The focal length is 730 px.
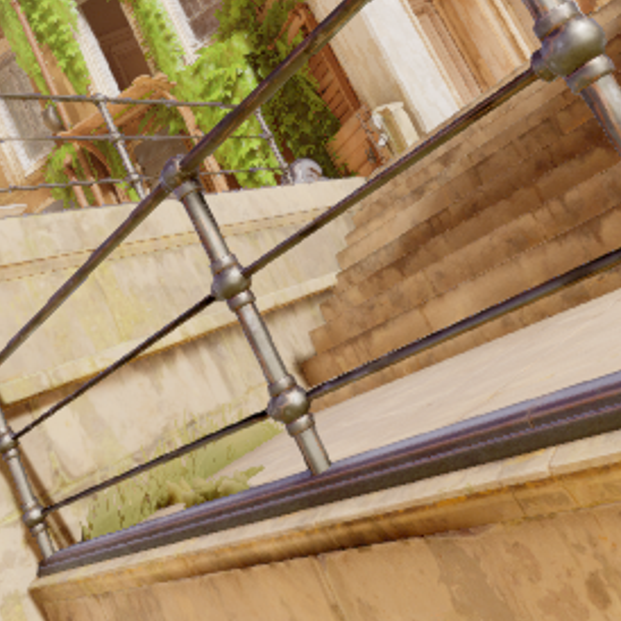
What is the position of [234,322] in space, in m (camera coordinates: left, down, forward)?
(0.53, 0.05, 5.35)

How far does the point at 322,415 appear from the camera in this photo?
488 centimetres

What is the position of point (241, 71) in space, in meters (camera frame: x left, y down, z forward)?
(1.35, -4.72, 13.74)

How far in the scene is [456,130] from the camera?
55.5 inches

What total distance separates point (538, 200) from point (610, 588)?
3.47 metres

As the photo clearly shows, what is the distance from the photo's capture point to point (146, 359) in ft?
15.6

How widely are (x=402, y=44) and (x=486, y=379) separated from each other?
916 centimetres

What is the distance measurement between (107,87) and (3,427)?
13.6 m

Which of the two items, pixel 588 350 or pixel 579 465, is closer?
pixel 579 465

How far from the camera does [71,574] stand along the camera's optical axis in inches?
131

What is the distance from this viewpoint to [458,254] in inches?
187

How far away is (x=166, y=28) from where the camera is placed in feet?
48.0

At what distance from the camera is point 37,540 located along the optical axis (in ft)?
12.2

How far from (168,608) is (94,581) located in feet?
1.68

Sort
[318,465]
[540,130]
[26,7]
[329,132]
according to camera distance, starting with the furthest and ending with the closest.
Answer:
1. [26,7]
2. [329,132]
3. [540,130]
4. [318,465]

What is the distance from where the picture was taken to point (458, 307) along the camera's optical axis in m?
4.57

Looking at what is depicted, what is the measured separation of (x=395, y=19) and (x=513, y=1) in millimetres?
2212

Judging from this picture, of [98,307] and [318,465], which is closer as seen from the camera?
[318,465]

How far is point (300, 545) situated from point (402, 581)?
326mm

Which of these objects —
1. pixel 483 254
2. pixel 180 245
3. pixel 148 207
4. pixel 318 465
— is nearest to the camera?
pixel 318 465

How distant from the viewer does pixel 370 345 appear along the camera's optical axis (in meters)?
5.25

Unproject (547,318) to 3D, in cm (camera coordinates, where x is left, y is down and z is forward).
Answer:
(-124, 2, 380)

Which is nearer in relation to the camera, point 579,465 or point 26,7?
point 579,465
